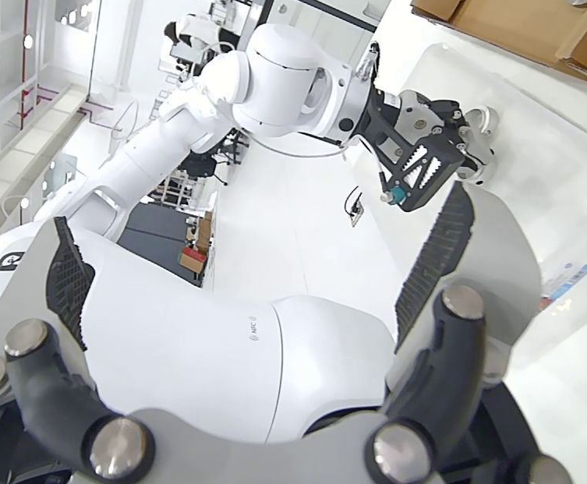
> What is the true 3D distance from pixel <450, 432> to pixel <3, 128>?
7869 mm
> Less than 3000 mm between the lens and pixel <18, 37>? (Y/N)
N
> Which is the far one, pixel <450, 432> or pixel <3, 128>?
Pixel <3, 128>
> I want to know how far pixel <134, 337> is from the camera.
422 mm
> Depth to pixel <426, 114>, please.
375 mm
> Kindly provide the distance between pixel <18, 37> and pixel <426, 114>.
7753 mm
